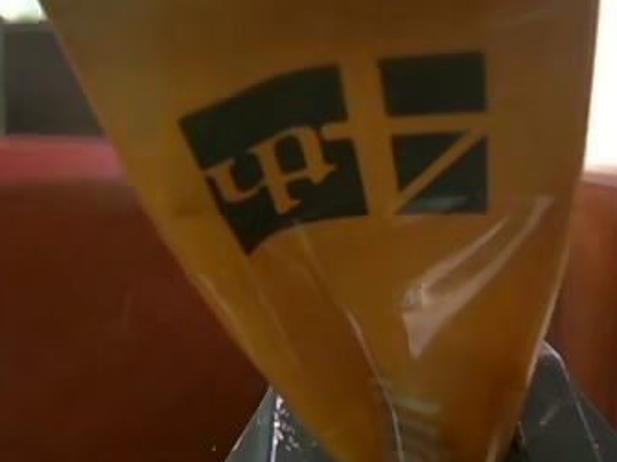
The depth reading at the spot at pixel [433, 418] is 0.060 meters.
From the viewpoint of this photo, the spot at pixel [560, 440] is 0.065 meters away.
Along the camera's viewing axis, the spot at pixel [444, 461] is 0.061 meters out.
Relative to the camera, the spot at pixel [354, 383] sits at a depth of 0.060 meters.
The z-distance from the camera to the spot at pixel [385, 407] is 0.060 meters.
